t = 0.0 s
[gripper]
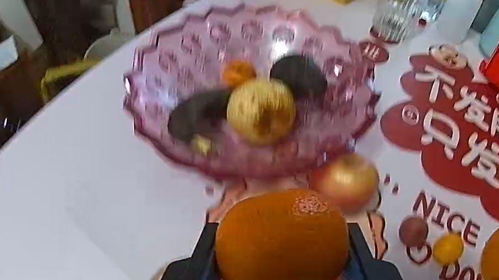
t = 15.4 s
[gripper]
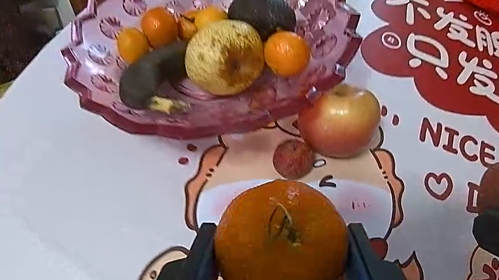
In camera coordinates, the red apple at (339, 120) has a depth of 252 millimetres.
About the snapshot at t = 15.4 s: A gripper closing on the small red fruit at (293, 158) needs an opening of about 33 millimetres.
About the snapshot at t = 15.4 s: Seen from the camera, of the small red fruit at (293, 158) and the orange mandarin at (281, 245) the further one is the small red fruit.
